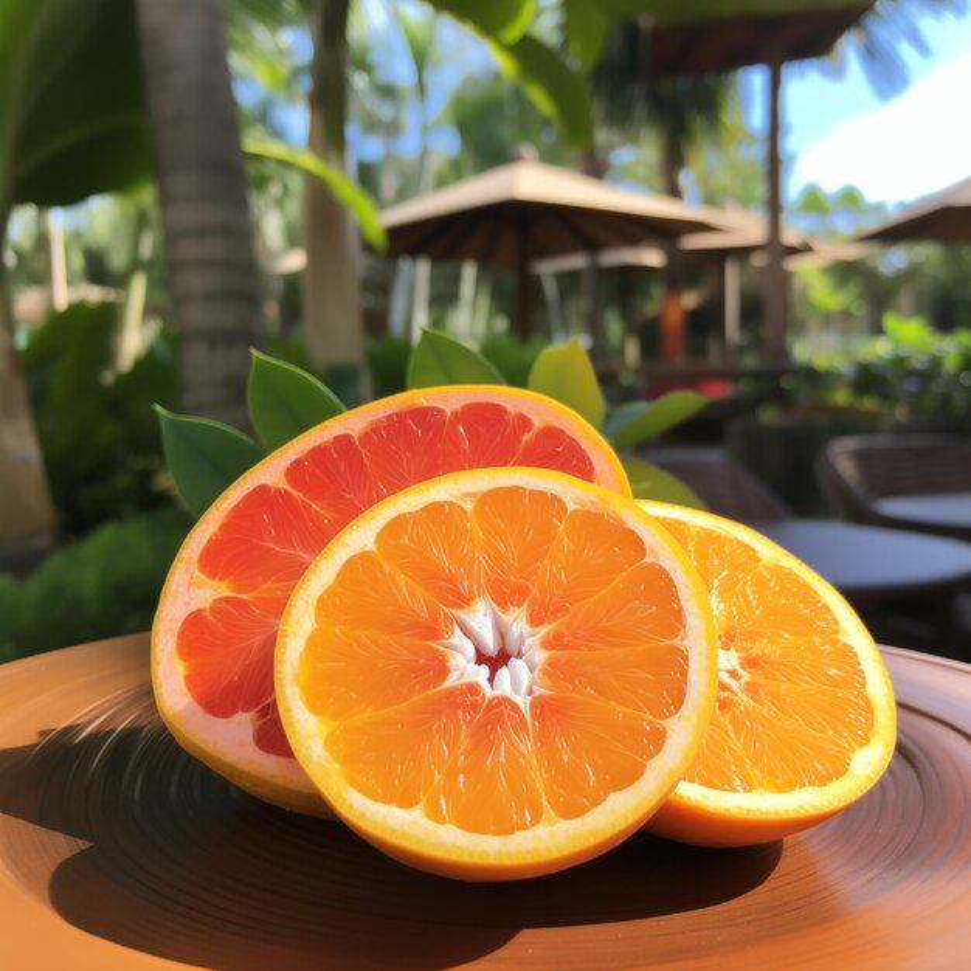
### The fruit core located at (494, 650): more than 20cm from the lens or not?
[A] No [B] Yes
[B]

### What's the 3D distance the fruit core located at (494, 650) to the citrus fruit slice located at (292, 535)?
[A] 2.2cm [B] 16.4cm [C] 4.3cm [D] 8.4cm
[C]

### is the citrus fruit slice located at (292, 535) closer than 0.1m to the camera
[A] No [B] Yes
[A]

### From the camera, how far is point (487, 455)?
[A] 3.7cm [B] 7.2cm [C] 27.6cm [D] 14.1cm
[C]

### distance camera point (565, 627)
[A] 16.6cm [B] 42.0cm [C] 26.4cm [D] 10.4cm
[C]

